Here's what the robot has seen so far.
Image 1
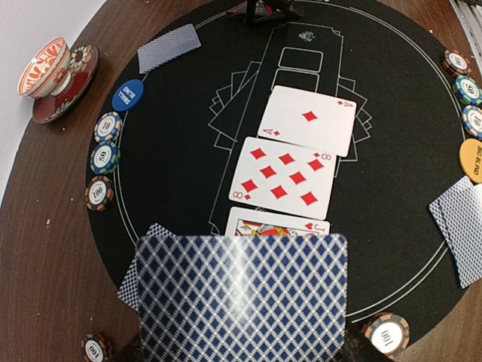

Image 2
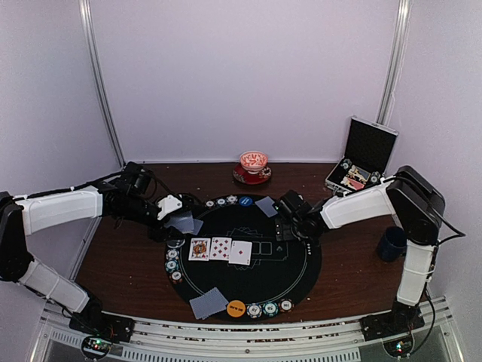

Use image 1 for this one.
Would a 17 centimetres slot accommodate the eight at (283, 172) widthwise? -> yes
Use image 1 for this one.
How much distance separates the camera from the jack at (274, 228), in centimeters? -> The image puts the jack at (274, 228) at a depth of 21 centimetres.
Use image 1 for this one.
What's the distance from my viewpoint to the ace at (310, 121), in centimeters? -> From where the picture was taken, the ace at (310, 121) is about 23 centimetres away.
